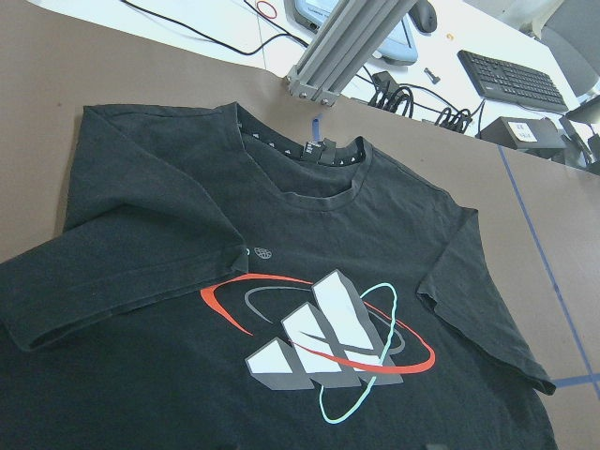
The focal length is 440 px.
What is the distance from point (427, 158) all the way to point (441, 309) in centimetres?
24.2

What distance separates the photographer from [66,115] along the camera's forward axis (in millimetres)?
390

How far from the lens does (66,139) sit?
1.247 ft

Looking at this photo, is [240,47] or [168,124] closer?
[168,124]

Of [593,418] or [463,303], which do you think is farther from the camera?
[593,418]

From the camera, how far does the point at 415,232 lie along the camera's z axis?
21.62 inches

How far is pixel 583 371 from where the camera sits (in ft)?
1.96

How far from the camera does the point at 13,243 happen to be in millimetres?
324

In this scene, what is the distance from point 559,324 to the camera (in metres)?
0.62

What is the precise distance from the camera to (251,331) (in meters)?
0.38

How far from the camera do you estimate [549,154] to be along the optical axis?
3.248 feet

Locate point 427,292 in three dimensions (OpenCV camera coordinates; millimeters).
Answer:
(146, 76, 505)

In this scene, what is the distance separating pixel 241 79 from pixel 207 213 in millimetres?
224

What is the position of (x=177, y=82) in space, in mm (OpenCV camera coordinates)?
(-133, -158, 472)

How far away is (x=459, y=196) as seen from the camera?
0.64 metres

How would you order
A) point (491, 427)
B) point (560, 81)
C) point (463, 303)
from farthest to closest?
point (560, 81) → point (463, 303) → point (491, 427)

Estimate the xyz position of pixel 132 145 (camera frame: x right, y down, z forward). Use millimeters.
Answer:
(-149, -73, 387)

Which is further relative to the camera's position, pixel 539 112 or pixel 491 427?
pixel 539 112

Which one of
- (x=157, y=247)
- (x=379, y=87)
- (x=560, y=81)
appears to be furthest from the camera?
(x=560, y=81)

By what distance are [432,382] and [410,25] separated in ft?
2.70

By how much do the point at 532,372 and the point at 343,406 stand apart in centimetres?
25.0

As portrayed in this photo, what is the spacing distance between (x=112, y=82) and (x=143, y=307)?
0.23 m

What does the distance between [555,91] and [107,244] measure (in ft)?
4.59
